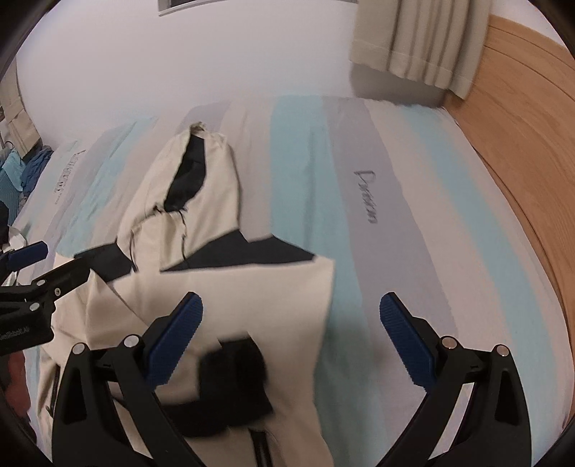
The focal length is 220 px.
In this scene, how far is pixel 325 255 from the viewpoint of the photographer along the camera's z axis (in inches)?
13.00

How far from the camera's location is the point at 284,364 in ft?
0.721

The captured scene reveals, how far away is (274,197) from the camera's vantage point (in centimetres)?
40.3

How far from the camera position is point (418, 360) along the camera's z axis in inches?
2.54

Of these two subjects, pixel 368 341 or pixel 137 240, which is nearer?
pixel 368 341

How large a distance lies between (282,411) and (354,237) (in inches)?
10.97

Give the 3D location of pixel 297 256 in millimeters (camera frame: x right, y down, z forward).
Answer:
(5, 29, 294)

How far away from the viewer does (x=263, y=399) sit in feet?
0.598

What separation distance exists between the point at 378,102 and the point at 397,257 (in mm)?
556

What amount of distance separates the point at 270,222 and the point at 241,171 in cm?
14.5

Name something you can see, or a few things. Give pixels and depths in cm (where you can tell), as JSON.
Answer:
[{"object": "wooden headboard", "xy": [520, 126]}, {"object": "plain white wall", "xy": [215, 54], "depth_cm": 50.2}, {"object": "bed", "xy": [413, 201], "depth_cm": 40.8}]

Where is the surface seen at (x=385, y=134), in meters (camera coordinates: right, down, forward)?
(0.251, -0.269, 0.518)

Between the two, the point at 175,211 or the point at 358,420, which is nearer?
the point at 358,420

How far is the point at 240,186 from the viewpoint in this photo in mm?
413

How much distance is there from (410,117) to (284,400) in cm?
77.4

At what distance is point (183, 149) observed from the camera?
40.8cm

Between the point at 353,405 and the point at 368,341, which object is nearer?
the point at 353,405

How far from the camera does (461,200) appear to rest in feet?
1.336
